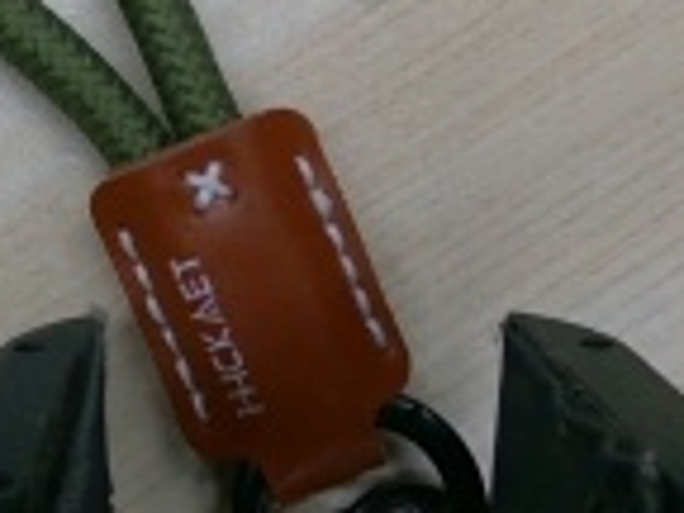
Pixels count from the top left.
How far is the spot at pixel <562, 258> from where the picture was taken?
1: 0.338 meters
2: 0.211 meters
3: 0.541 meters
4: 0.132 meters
4
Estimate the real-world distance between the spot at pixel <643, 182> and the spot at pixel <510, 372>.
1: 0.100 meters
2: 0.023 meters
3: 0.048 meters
3
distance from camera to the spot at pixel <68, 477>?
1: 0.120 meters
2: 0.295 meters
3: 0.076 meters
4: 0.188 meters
3
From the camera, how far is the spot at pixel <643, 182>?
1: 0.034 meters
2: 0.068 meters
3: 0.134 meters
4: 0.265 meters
3
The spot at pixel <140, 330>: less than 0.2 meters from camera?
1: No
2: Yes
2
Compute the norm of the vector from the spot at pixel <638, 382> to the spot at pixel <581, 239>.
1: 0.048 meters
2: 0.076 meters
1
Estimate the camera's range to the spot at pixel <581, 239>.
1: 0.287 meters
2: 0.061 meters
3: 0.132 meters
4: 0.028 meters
3
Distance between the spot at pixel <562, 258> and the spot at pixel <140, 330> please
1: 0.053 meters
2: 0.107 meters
1
